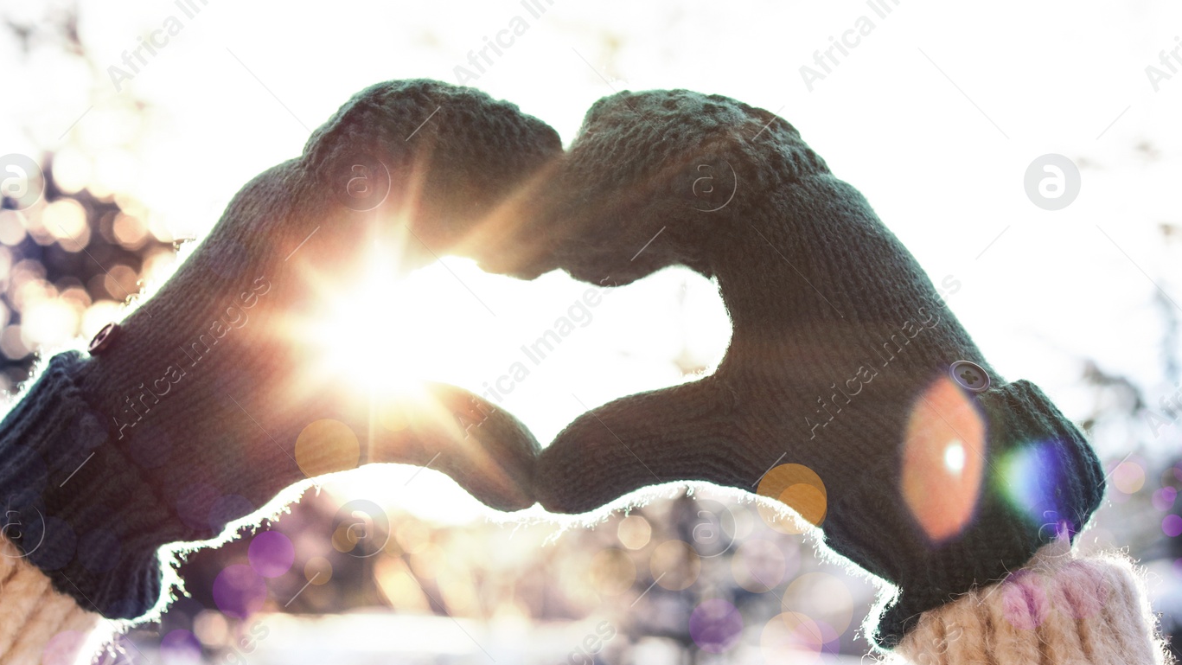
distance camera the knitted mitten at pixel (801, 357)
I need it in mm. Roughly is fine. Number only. 298
